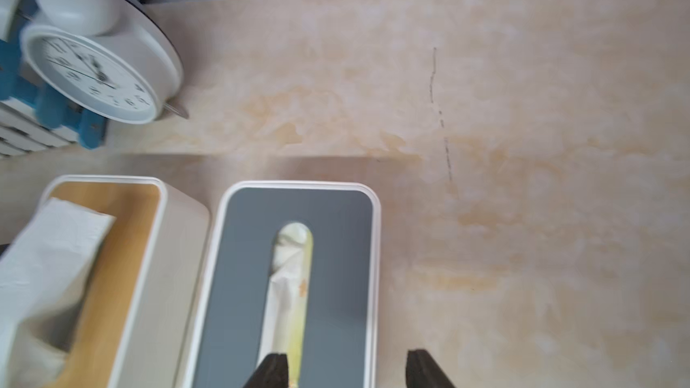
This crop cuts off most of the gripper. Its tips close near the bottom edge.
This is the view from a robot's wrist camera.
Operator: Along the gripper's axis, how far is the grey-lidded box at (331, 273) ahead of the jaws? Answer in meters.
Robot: 0.089
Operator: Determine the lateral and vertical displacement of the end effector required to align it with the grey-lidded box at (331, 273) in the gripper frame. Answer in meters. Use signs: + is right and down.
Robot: [-0.009, 0.027]
